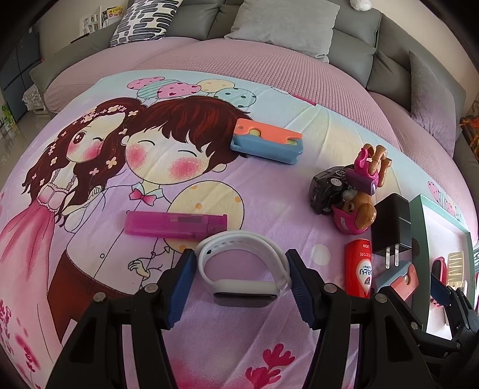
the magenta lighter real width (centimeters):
1.9
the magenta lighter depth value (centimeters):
12.7
